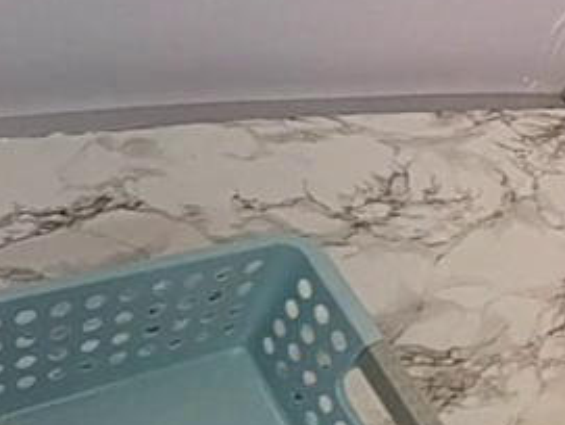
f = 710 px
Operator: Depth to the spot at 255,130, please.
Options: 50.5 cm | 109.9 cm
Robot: 50.5 cm
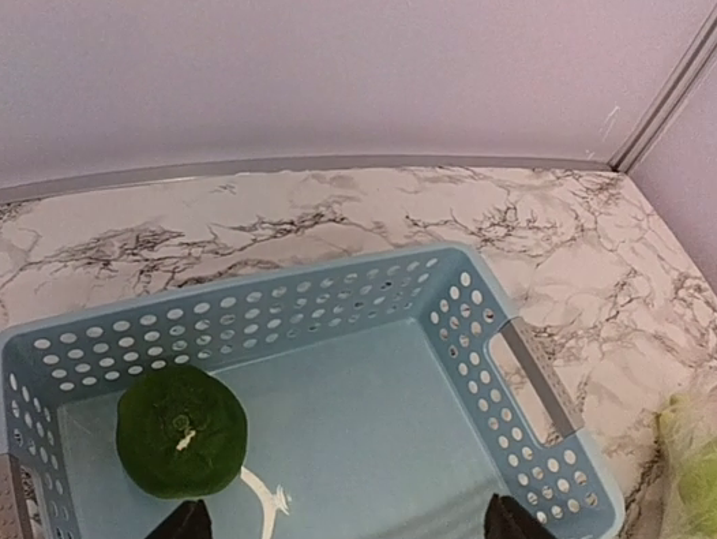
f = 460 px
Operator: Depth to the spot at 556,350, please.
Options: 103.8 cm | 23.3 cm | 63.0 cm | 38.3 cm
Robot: 38.3 cm
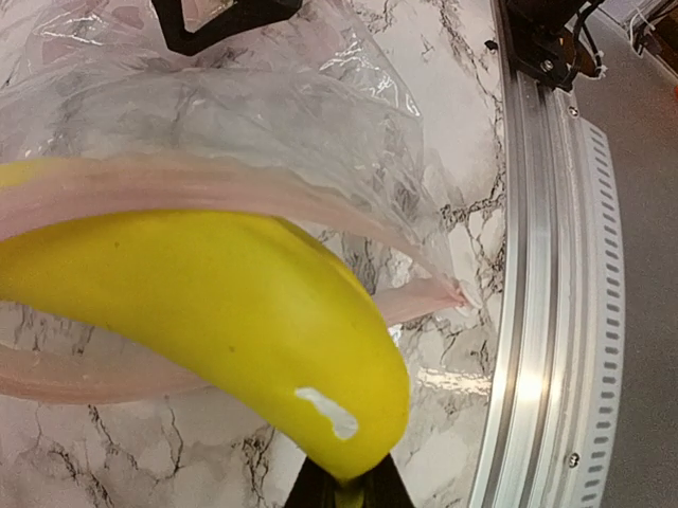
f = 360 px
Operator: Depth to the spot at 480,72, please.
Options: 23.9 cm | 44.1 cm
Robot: 23.9 cm
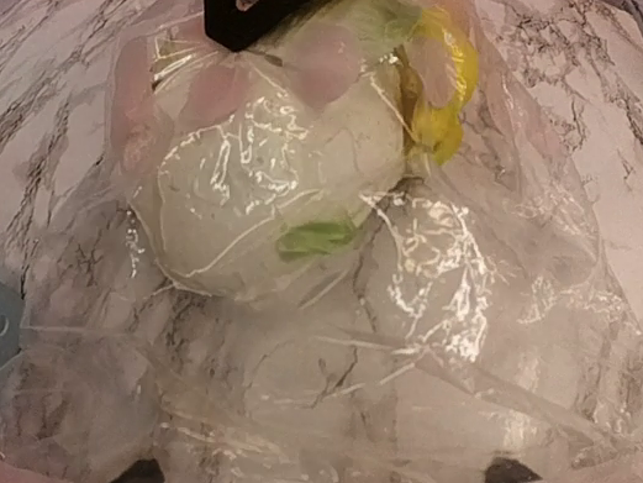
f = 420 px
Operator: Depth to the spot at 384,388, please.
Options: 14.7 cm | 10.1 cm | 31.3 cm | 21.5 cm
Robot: 14.7 cm
